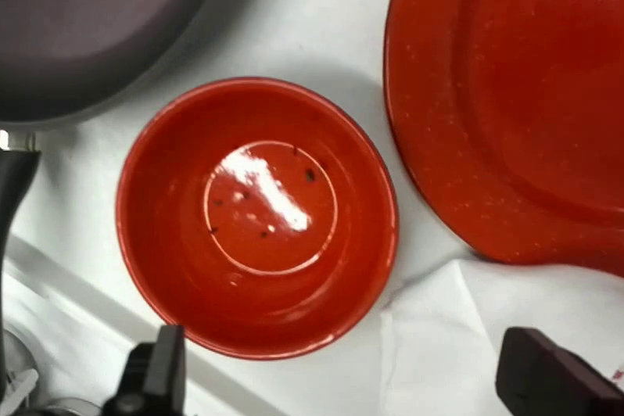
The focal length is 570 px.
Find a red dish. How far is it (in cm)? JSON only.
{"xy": [257, 208], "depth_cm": 37.2}
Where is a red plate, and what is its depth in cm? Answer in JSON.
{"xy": [560, 98], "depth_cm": 30.1}
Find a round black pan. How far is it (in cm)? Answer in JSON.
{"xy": [7, 63], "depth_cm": 39.1}
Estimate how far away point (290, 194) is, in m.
0.36
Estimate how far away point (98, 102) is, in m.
0.34
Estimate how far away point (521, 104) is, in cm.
30.6
